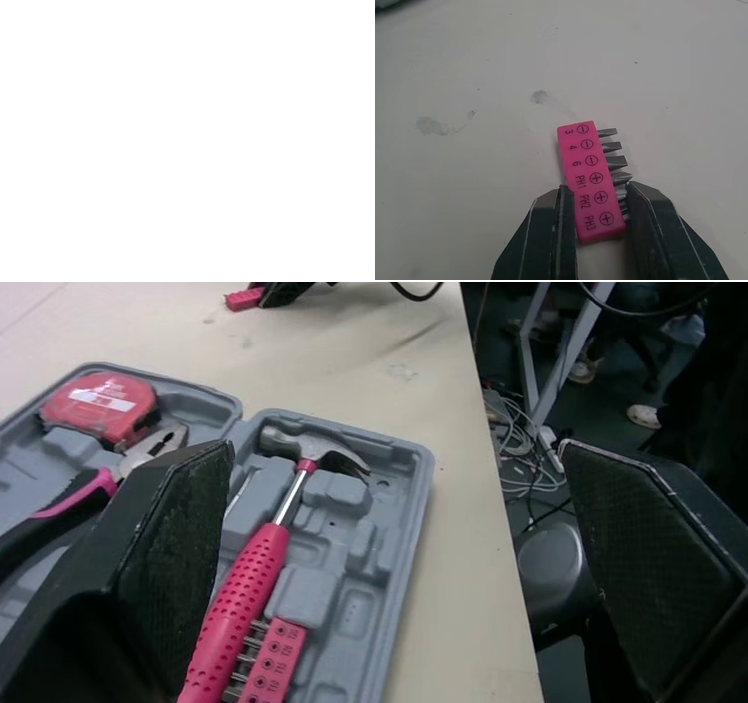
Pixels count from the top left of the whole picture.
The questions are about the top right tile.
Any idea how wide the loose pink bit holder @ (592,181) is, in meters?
0.016 m
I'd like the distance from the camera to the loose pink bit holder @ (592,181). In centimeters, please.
9.6 cm
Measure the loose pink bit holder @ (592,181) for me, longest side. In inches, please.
1.8 in
